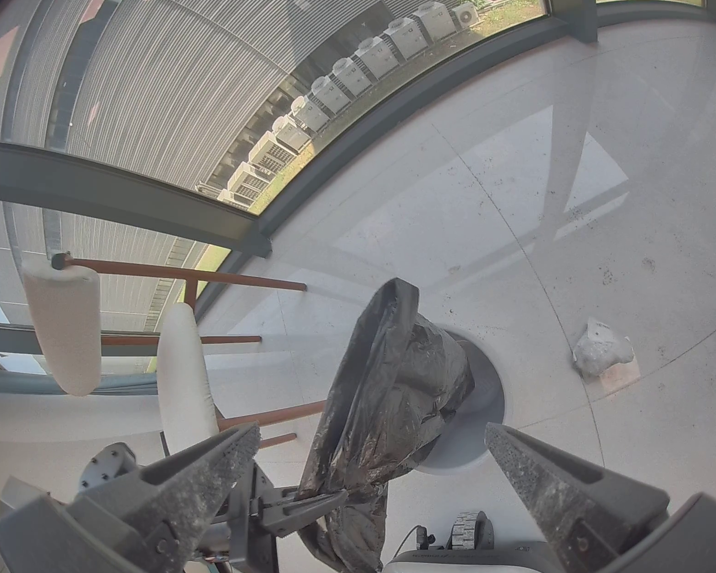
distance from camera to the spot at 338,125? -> about 75.6 cm
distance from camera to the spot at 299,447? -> about 75.3 cm
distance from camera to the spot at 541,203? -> about 44.4 cm
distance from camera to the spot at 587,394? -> about 32.7 cm
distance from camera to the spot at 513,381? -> about 42.7 cm
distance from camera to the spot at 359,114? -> about 73.3 cm
